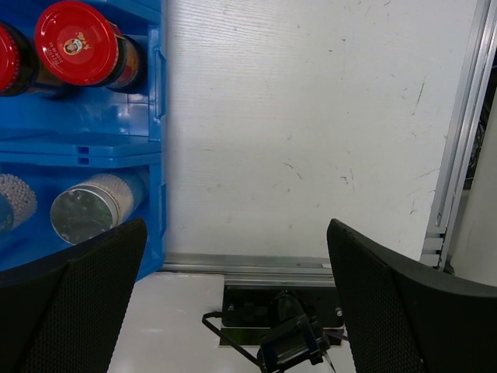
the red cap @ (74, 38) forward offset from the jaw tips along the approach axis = 18cm
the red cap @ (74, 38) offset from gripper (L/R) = left by 14cm
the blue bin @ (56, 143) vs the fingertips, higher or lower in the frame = higher
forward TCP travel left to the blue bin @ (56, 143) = 14cm
